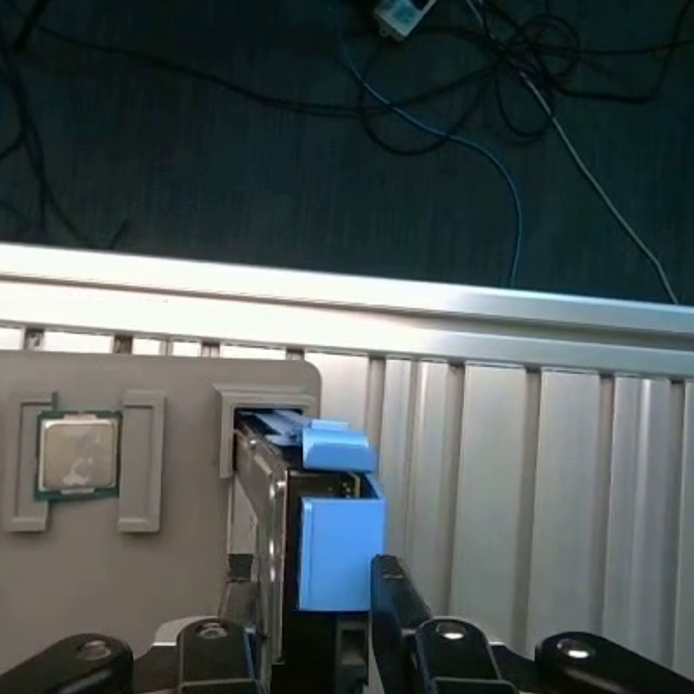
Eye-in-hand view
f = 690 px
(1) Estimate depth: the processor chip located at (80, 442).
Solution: 29 centimetres.
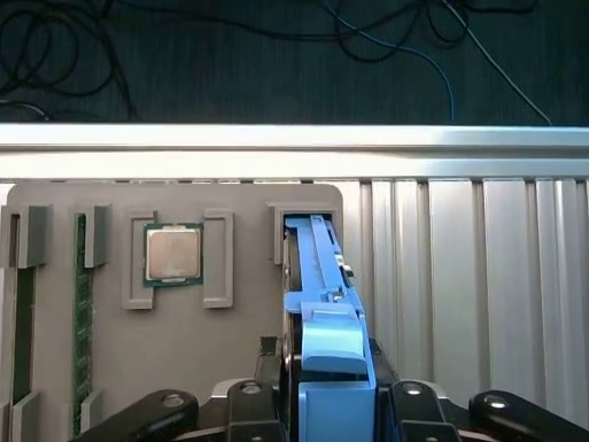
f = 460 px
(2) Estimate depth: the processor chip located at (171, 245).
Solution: 27 centimetres.
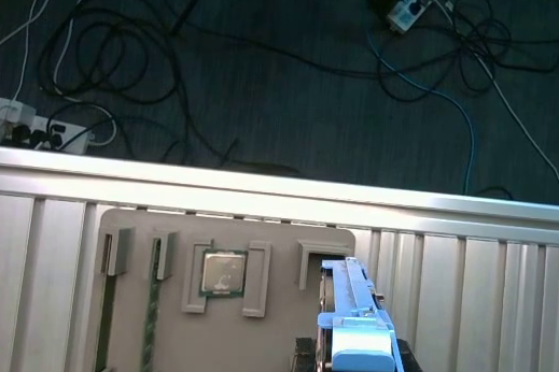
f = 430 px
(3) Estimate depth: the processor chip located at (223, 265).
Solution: 34 centimetres.
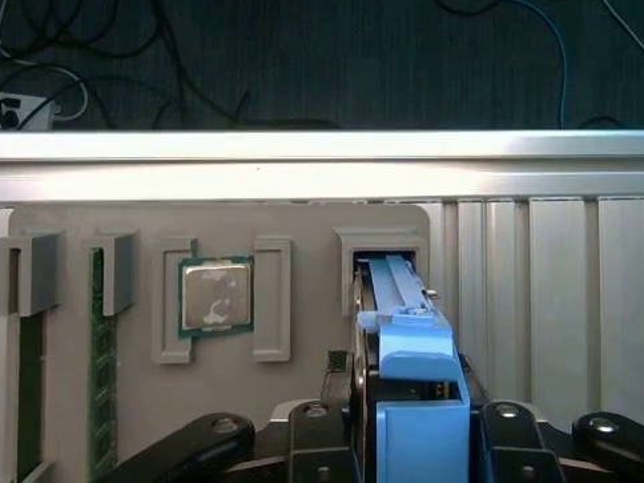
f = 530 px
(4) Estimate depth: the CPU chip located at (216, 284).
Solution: 25 centimetres.
